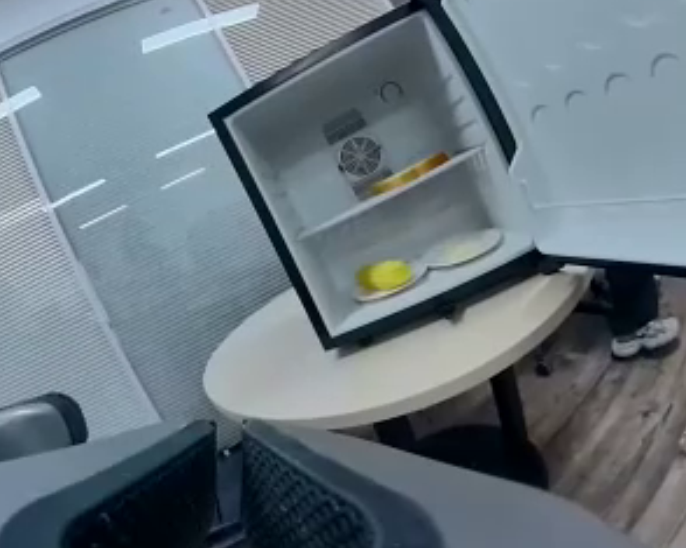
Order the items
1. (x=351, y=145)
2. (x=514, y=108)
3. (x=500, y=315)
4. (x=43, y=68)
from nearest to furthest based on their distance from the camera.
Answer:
(x=514, y=108)
(x=500, y=315)
(x=351, y=145)
(x=43, y=68)

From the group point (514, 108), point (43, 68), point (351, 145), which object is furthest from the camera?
point (43, 68)

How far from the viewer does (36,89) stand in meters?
1.079

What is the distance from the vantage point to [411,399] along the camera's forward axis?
0.457 m

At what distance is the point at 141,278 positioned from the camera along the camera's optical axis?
4.347ft

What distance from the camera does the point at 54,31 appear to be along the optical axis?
42.86 inches

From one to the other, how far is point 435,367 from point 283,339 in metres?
0.432

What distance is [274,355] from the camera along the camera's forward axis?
75.9cm

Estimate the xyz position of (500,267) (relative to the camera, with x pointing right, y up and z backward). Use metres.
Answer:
(0.256, 0.010, -0.587)

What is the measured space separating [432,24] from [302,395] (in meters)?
0.618

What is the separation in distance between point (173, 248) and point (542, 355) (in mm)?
1627

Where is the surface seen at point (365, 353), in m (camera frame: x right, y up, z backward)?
(0.040, -0.134, -0.613)

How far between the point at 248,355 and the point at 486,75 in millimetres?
730

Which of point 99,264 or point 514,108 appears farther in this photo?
point 99,264

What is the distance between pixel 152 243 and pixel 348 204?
100.4 centimetres

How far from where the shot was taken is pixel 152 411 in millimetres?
1355

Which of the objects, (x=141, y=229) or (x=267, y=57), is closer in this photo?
(x=141, y=229)

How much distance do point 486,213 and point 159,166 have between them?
1.297 metres

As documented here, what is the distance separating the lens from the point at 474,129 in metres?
0.569

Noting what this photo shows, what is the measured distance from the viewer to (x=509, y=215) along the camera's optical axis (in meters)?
0.617

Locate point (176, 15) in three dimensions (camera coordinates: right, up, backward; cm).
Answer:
(-74.9, 131.4, -136.4)

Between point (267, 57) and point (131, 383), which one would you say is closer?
point (131, 383)

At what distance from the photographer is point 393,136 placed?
28.50 inches
